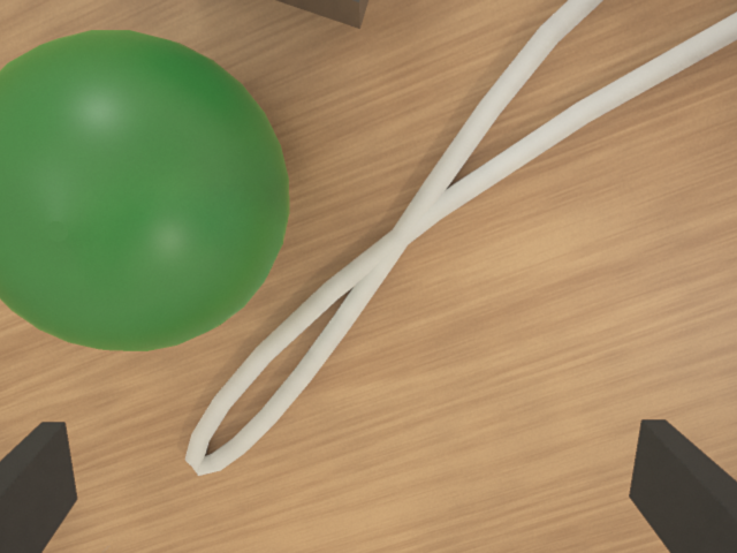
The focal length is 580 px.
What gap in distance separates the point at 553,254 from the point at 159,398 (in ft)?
0.45

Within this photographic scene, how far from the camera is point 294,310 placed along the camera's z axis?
18.4 centimetres

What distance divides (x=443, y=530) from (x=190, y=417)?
0.10 m

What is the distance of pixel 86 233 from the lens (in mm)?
101

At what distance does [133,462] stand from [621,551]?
17.8 centimetres

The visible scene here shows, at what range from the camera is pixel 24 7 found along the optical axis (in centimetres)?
15.7

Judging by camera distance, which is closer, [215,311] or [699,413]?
[215,311]

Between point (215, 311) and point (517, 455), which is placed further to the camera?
point (517, 455)

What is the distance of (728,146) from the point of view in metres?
0.17

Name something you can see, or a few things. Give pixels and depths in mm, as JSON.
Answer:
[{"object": "ball", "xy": [119, 190], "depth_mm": 101}]

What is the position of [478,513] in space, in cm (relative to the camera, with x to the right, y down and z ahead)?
(3.9, 8.4, 20.8)

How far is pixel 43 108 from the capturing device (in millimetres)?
101

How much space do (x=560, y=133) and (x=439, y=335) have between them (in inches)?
2.78

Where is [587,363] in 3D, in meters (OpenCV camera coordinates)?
(0.071, 0.028, 0.191)

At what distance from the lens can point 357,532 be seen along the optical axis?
0.689 ft

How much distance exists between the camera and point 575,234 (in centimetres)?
17.8

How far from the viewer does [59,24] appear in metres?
0.16
